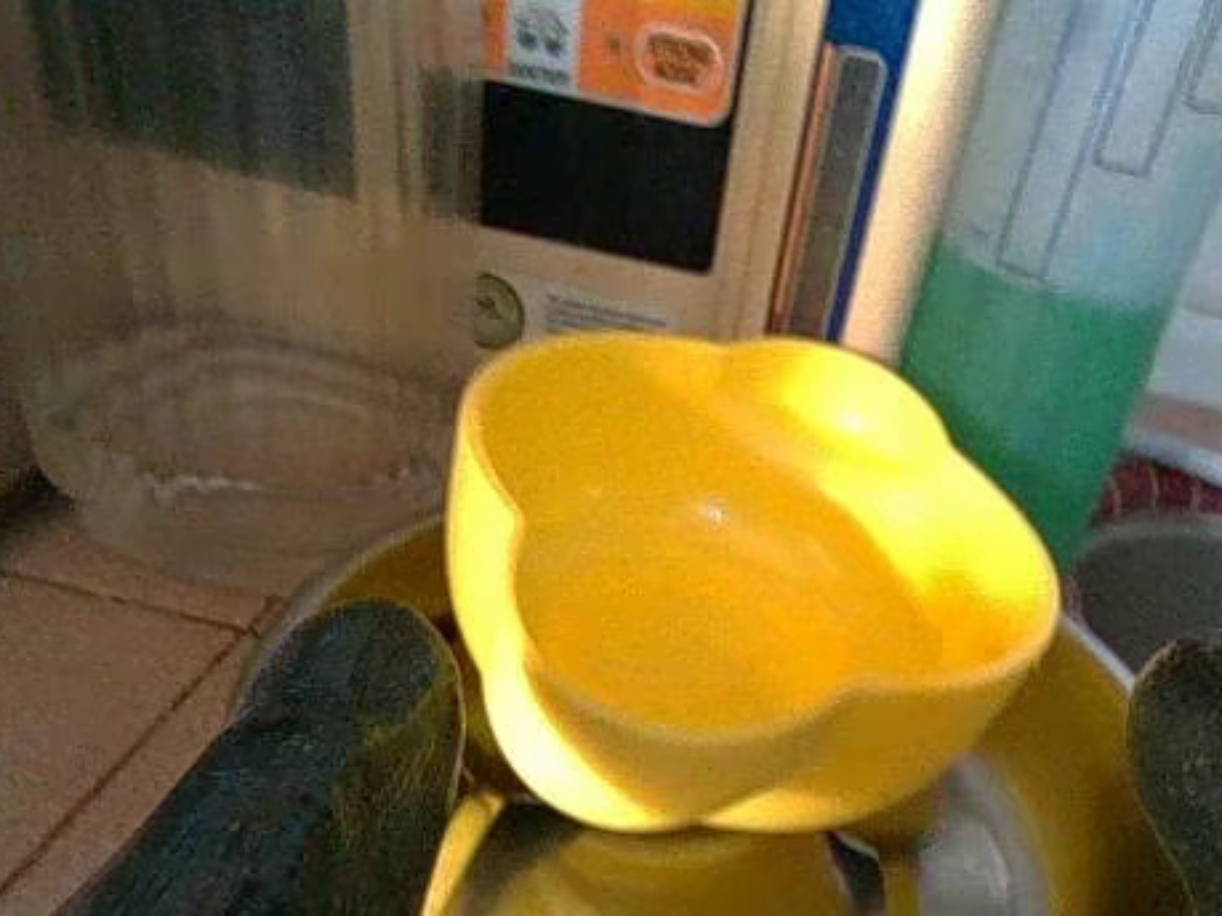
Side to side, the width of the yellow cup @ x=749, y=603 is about 10 centimeters.
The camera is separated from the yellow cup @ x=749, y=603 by 21 centimeters.
